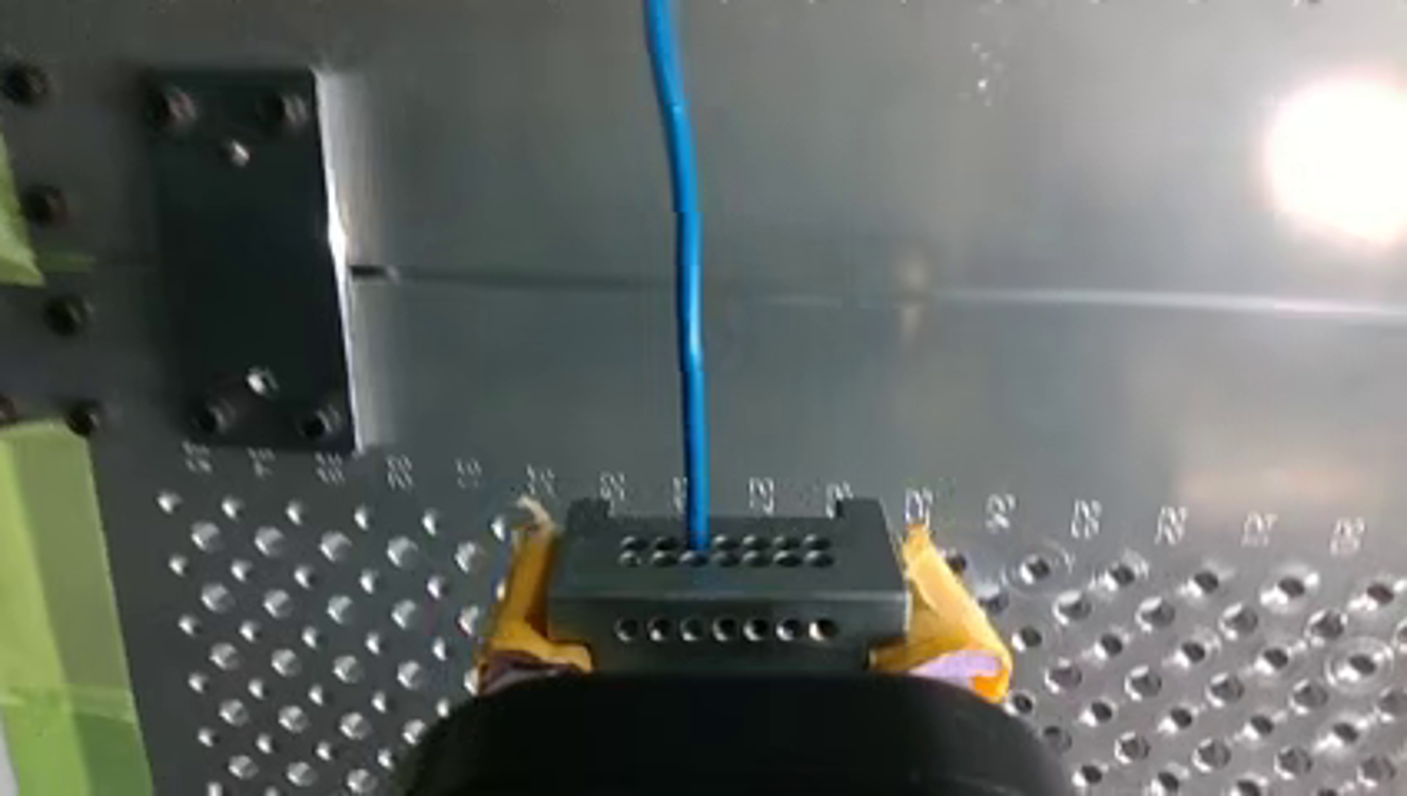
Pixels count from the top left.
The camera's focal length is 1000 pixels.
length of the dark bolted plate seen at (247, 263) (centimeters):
9.5
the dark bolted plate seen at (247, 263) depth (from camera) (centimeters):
25.7
